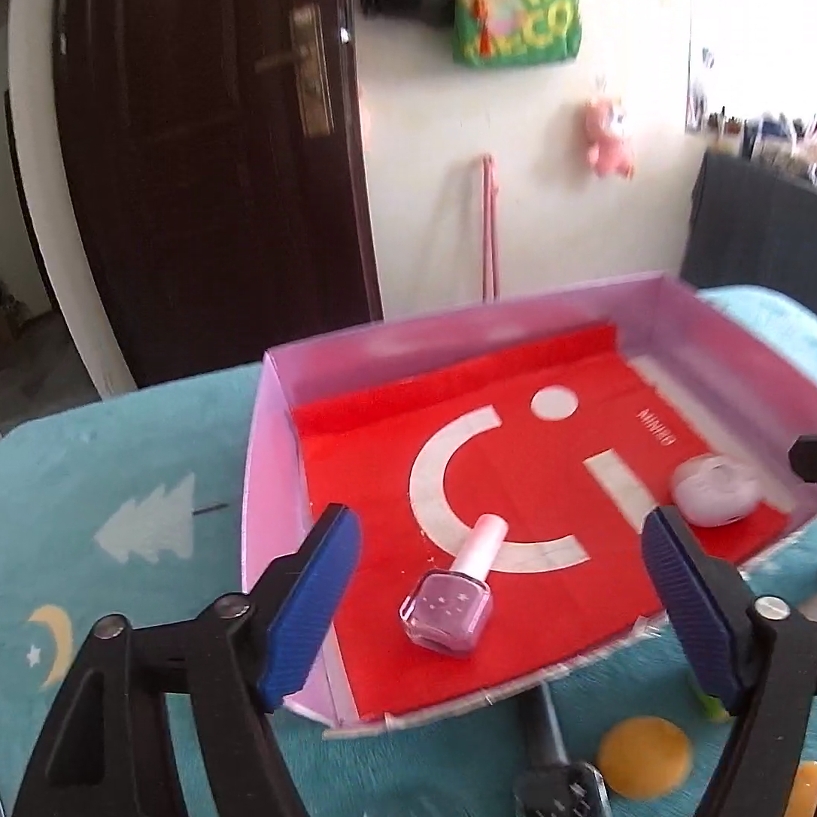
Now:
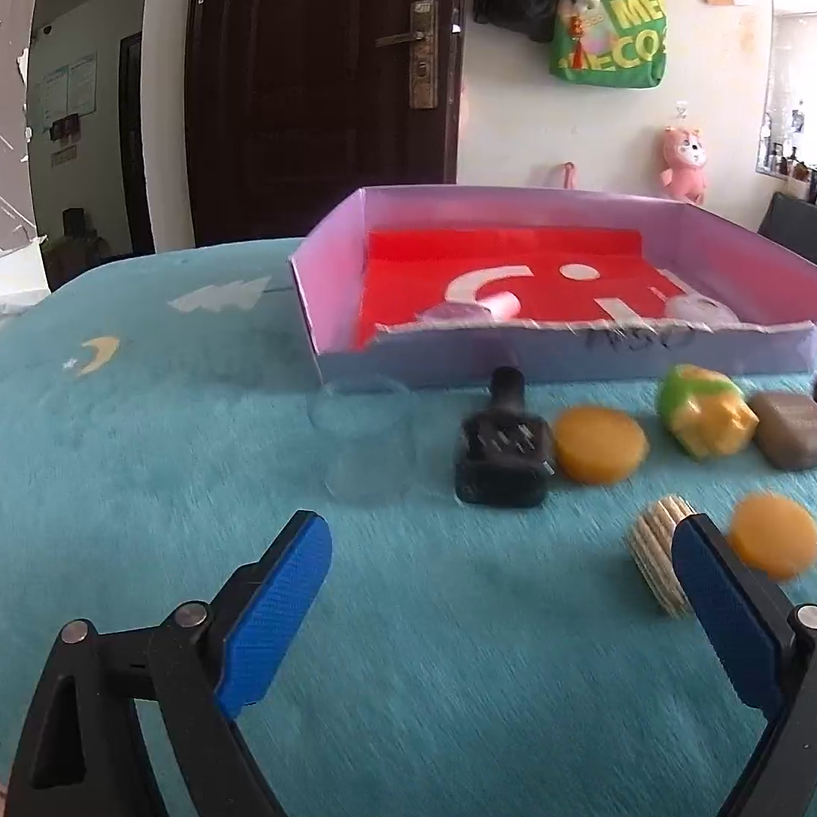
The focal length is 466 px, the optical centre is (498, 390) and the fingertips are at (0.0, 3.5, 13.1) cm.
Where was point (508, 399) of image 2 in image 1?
[542, 747]
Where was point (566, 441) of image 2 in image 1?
[614, 780]
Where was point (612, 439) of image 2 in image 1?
[659, 768]
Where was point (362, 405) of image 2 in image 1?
[379, 750]
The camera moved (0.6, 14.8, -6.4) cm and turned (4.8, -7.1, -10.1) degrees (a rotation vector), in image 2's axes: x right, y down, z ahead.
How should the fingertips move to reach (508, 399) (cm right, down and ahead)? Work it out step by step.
Match in image 1: (542, 747)
Lens distortion: too large to triangulate
Estimated depth ~ 19.9 cm
Right of the camera = (x - centre x) * depth / focal length = (508 - 498) * 19.9 / 466 = 0.4 cm
Down from the camera = (y - centre y) * depth / focal length = (399 - 390) * 19.9 / 466 = 0.4 cm
Offset = (right, down, depth) - fingertips = (0.4, 0.4, 19.9) - (0.0, 3.5, 13.1) = (0.4, -3.1, 6.8) cm
Would the fingertips close on that exact spot? no
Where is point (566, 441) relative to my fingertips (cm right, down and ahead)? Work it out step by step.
Match in image 1: (614, 780)
Lens distortion: too large to triangulate
Estimated depth ~ 17.5 cm
Right of the camera = (x - centre x) * depth / focal length = (566 - 498) * 17.5 / 466 = 2.6 cm
Down from the camera = (y - centre y) * depth / focal length = (441 - 390) * 17.5 / 466 = 1.9 cm
Offset = (right, down, depth) - fingertips = (2.6, 1.9, 17.5) - (0.0, 3.5, 13.1) = (2.6, -1.6, 4.4) cm
Would the fingertips close on that exact spot? no
